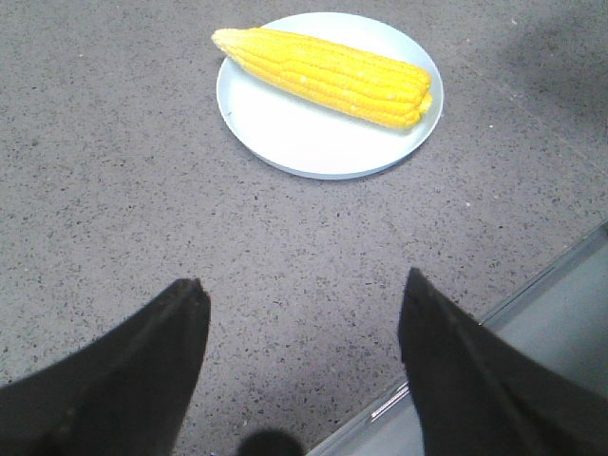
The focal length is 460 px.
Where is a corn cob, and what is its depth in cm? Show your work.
Location: (364, 85)
Edge pixels: (214, 42), (430, 104)
Size in the image = √((430 − 214)² + (104 − 42)²) = 225 px
Actual size ≈ 18.1 cm
Distance = focal length × actual size / size in the image = 460 × 18.1 / 225 = 37.0 cm
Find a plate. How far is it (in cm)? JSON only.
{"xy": [309, 140], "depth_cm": 36.8}
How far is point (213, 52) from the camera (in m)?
0.428
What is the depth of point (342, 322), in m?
0.293
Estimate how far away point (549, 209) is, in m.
0.341
